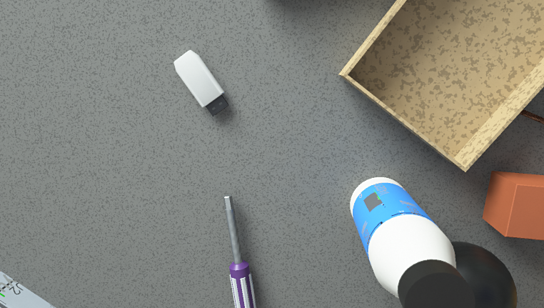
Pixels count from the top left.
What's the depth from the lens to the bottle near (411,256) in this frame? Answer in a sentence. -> The picture puts the bottle near (411,256) at a depth of 204 mm.
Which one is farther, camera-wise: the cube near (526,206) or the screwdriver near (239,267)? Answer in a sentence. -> Ranking the cube near (526,206) and the screwdriver near (239,267) by depth, the farther comes out as the screwdriver.
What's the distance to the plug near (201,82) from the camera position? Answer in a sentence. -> The estimated depth of the plug near (201,82) from the camera is 299 mm.
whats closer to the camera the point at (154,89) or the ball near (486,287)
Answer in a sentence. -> In the comparison between the point at (154,89) and the ball near (486,287), the closer to the camera is the ball near (486,287).
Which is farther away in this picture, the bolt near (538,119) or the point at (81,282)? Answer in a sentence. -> Ranking the bolt near (538,119) and the point at (81,282) by depth, the farther comes out as the point at (81,282).
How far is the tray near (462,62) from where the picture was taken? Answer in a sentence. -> From the viewpoint of this photo, the tray near (462,62) is 293 mm away.
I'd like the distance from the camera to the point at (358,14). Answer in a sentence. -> From the viewpoint of this photo, the point at (358,14) is 293 mm away.
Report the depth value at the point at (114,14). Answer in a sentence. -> Measured from the camera, the point at (114,14) is 301 mm away.
